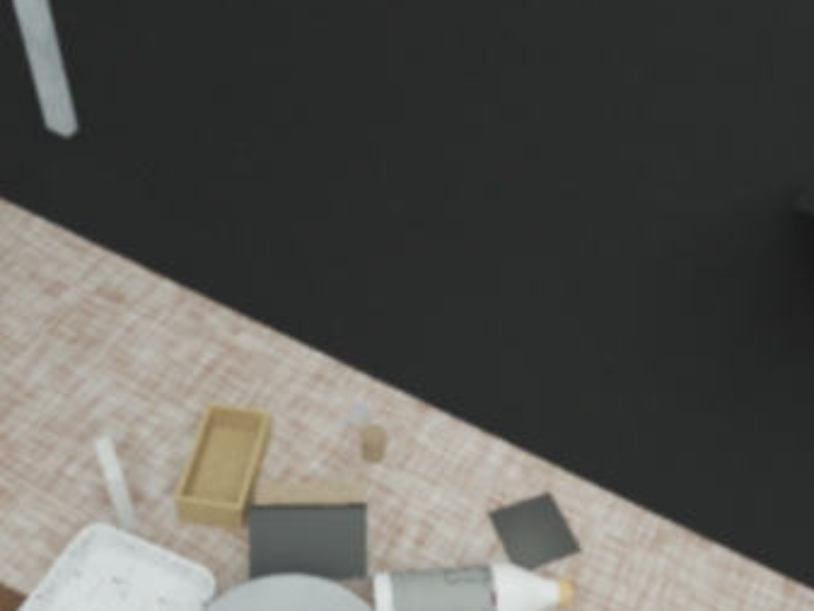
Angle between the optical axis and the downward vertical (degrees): 42 deg
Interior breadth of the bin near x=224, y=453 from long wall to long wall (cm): 6.1cm
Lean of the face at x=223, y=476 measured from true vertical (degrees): 90 deg
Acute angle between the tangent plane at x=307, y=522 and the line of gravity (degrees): 54 deg
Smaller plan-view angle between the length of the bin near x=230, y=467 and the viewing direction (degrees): 5 deg
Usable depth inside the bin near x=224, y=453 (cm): 4.2cm
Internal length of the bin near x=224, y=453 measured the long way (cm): 12.0cm
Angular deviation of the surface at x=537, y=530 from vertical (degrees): 90 deg
